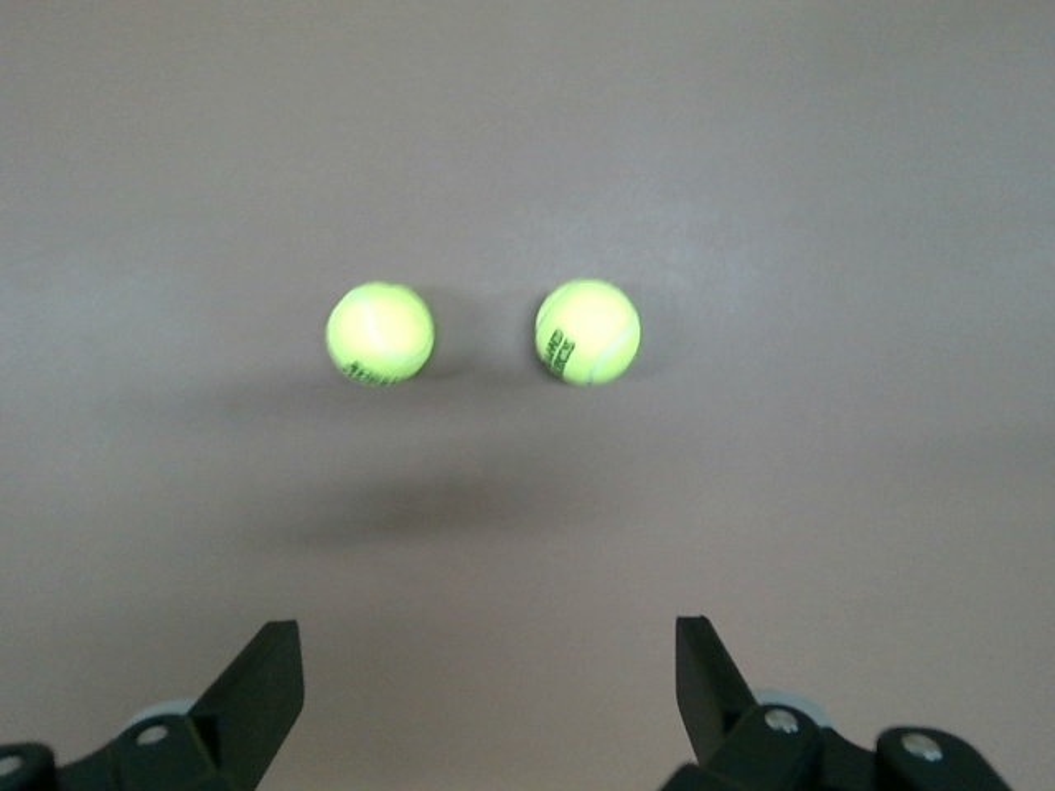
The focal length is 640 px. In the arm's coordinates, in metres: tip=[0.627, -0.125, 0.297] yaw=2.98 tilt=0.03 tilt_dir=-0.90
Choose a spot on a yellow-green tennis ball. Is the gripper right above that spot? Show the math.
Yellow-green tennis ball: at (587, 325)
Spot straight below the gripper: (522, 440)
Offset right in the image ≈ 0.044 m
Offset up in the image ≈ 0.082 m
Image right, in the arm's axes = (cos(yaw), sin(yaw)) = (cos(2.98), sin(2.98)) = (-0.987, 0.161)
Image up, in the arm's axes = (-sin(yaw), cos(yaw)) = (-0.161, -0.987)
Move = offset right × image right + offset up × image up = 0.044 × (-0.987, 0.161) + 0.082 × (-0.161, -0.987) = (-0.057, -0.074) m
New position = tip + move = (0.627, -0.125) + (-0.057, -0.074) = (0.570, -0.199) m
Length of the move = √((-0.057)² + (-0.074)²) = 0.093 m
Lined up (within 0.02 m)? 0.093 ≥ 0.02, so no
